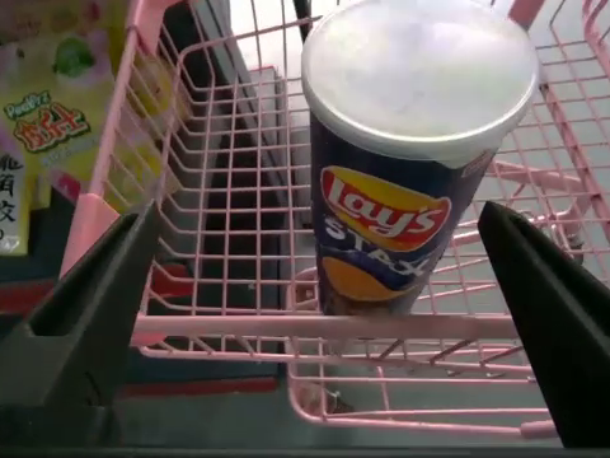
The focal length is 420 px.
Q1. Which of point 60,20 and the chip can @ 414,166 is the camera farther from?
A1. point 60,20

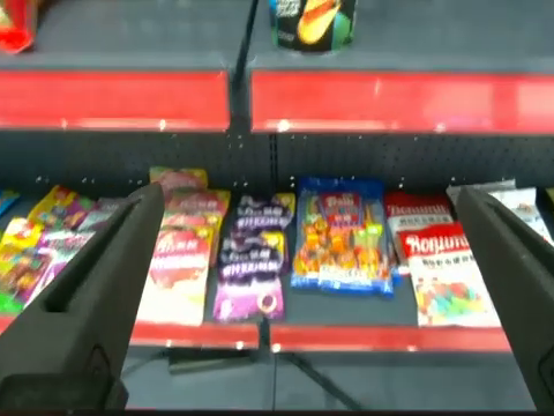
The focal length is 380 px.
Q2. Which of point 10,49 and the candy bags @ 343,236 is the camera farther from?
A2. candy bags @ 343,236

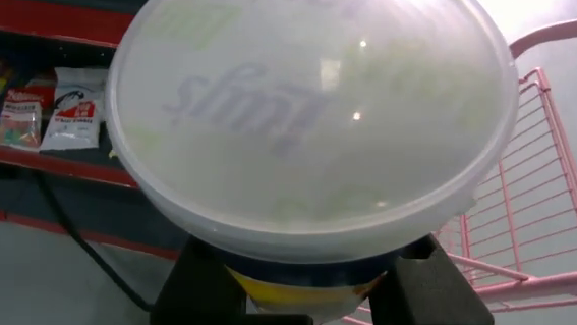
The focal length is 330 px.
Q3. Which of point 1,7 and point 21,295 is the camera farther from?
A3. point 21,295

